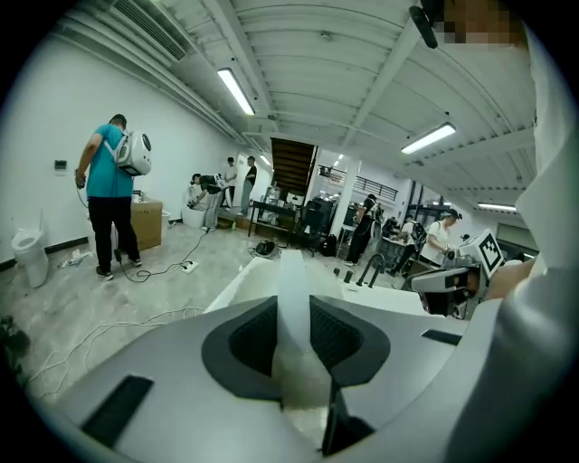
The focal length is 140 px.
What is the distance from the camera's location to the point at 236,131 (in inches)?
116.41

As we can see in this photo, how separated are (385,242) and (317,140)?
122.93 inches

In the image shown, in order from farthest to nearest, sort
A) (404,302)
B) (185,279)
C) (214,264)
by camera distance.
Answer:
(214,264) → (185,279) → (404,302)

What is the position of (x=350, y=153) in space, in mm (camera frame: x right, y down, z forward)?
(1484, -1913, 2884)

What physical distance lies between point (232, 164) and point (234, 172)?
0.265 metres

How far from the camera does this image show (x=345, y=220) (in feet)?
11.378

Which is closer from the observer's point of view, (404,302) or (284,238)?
(404,302)

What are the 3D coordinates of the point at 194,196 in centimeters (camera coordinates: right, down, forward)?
(-211.1, -79.5, 266.3)

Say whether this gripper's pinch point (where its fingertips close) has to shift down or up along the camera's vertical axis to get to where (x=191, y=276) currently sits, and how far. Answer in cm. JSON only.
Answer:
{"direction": "down", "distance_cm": 43.1}

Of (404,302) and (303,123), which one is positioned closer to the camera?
(404,302)

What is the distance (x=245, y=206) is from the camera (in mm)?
3437

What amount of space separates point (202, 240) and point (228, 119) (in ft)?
9.748

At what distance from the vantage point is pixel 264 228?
134.07 inches

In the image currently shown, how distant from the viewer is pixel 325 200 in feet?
11.513

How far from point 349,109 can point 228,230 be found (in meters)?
3.472

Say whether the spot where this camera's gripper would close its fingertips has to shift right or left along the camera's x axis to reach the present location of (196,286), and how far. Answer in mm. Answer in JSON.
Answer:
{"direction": "left", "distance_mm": 936}

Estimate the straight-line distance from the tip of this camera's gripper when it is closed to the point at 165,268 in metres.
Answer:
1.815

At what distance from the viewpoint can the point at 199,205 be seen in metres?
2.714

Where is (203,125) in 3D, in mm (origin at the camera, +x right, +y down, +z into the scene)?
(-1893, -2355, 2254)

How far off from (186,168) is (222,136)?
144.1 centimetres

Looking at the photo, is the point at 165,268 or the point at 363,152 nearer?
the point at 165,268

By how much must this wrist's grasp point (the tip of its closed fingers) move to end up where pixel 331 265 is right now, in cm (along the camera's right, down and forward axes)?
(83.8, 61.6, 251.7)

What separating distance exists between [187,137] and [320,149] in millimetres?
3056

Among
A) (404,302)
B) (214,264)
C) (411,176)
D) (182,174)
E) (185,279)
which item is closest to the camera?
(404,302)

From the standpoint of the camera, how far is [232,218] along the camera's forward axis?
3.334m

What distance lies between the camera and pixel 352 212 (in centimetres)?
346.6

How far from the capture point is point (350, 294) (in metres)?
0.868
